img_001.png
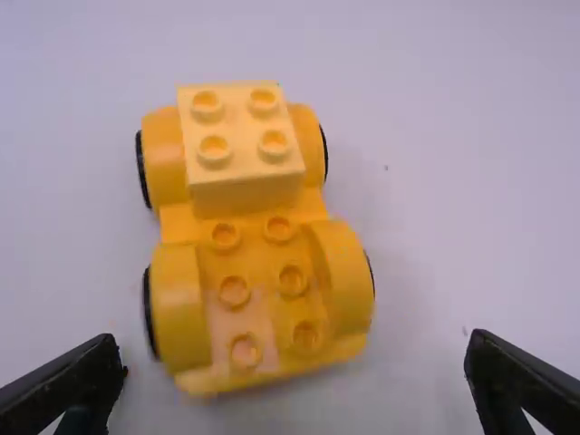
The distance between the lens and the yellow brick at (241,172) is 9.5 cm.
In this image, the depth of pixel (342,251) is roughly 9.6 cm.
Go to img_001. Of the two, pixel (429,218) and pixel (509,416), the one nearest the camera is pixel (509,416).
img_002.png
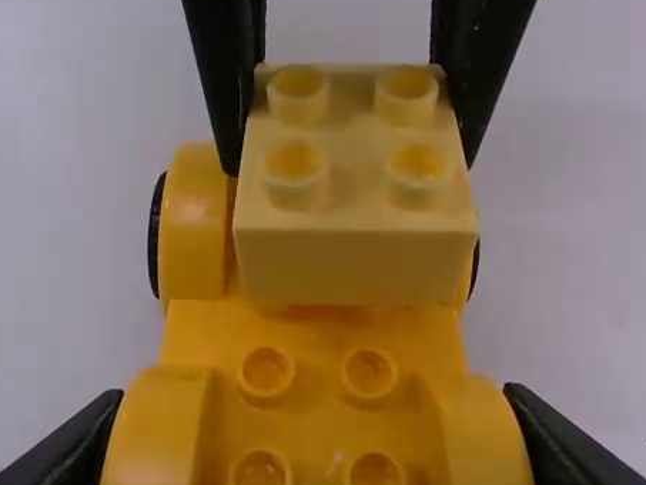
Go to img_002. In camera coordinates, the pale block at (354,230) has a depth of 7.6 cm.
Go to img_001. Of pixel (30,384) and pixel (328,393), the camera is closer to pixel (30,384).
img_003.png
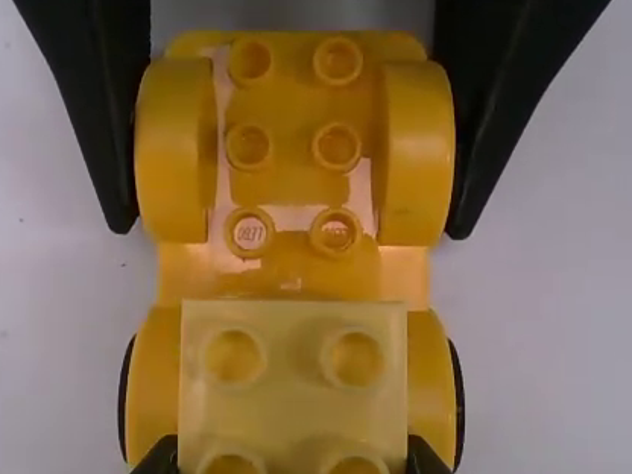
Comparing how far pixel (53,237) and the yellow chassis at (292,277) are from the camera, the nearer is the yellow chassis at (292,277).
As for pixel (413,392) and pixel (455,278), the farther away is pixel (455,278).
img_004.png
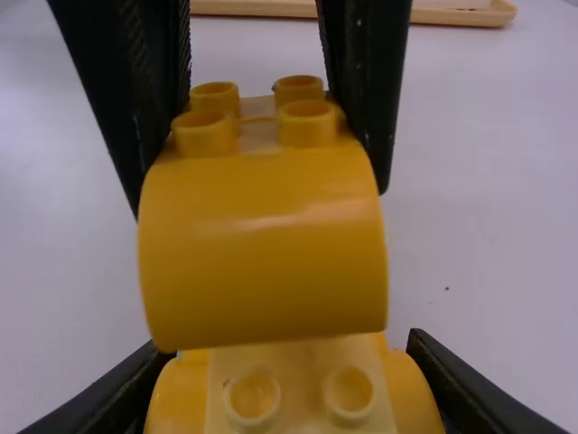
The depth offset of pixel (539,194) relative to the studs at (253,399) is 11.1 cm.
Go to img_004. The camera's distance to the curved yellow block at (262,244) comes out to 4.7 cm.
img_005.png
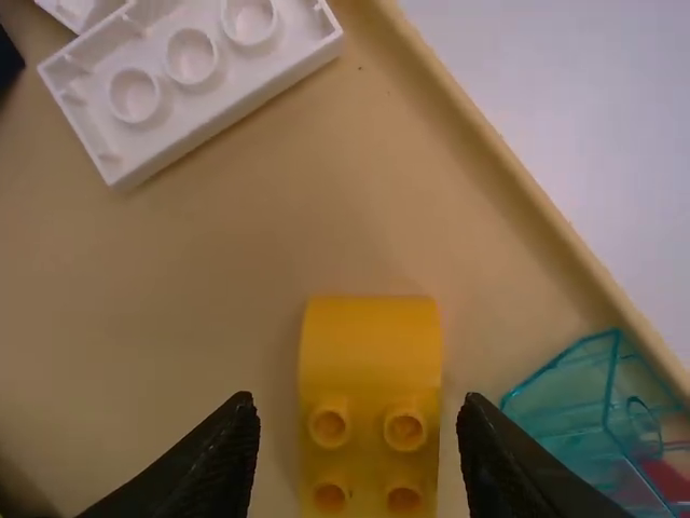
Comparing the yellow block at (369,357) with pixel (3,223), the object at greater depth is pixel (3,223).
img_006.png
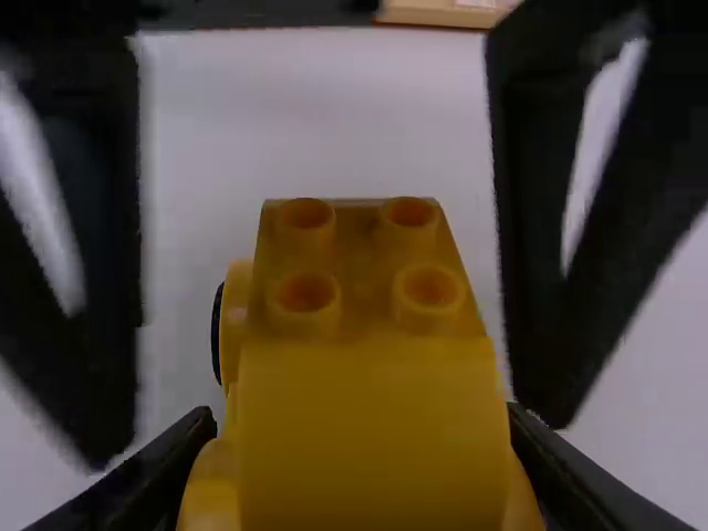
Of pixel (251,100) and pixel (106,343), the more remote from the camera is pixel (251,100).
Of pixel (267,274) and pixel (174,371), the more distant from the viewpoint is pixel (174,371).
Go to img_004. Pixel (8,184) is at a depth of 16.2 cm.
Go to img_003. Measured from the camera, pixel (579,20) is 9.1 cm away.
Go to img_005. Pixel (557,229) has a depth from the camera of 9.9 cm.
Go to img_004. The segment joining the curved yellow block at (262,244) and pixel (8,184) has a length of 17.2 cm.
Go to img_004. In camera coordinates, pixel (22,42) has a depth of 29.5 cm.
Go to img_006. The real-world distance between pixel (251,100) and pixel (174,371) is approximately 18.1 cm.
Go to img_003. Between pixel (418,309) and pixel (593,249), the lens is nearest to pixel (418,309).
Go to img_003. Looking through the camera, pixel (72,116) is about 9.7 cm away.
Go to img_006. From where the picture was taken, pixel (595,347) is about 6.2 cm away.
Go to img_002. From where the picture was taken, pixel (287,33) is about 17.8 cm away.
